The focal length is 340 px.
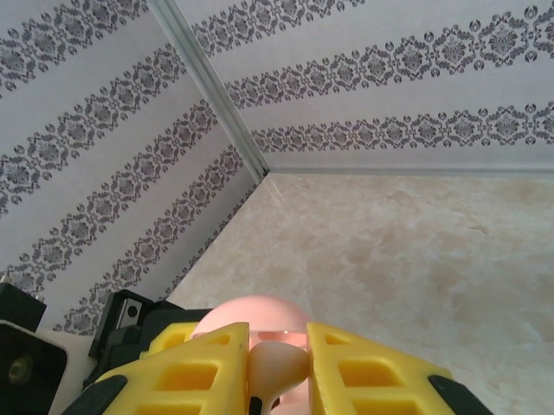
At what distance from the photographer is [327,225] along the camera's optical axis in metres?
0.64

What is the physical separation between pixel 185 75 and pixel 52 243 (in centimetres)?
44.1

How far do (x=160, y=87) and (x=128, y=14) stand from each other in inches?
5.65

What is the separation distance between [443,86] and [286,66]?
0.955 ft

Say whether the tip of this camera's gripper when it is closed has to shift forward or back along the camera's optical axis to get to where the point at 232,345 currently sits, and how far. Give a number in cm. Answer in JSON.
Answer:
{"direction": "back", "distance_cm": 1.7}

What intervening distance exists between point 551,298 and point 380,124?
0.39 meters

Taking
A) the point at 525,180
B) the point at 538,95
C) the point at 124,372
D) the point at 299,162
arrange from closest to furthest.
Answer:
the point at 124,372 → the point at 538,95 → the point at 525,180 → the point at 299,162

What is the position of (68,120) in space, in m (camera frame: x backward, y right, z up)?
(-0.600, -0.371, 0.161)

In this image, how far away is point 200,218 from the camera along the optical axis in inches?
32.63

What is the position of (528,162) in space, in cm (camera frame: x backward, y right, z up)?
(-54.0, 40.3, 7.7)

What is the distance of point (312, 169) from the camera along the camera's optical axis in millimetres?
837

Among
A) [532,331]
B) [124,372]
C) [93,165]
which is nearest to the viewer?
[124,372]

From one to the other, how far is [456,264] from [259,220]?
41.1cm

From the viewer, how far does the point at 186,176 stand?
79.0cm

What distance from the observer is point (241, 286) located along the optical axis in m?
0.63

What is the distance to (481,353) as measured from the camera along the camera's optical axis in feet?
1.24

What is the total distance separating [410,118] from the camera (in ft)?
1.97

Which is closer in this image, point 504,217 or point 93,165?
point 504,217

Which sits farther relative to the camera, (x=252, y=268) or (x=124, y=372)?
(x=252, y=268)

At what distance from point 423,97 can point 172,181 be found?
1.749ft

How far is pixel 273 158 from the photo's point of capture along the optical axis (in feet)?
2.96

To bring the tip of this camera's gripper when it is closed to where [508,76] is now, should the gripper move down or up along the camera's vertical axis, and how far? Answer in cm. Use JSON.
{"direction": "up", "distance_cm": 22.4}

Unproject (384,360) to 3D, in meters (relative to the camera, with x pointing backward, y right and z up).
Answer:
(-0.070, 0.022, -0.031)

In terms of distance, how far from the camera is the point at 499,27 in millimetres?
438

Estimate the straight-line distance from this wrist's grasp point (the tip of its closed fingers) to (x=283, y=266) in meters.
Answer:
0.53

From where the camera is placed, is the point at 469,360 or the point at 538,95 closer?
the point at 469,360

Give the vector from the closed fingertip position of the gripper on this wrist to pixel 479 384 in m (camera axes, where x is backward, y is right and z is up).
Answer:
(-0.264, 0.215, -0.149)
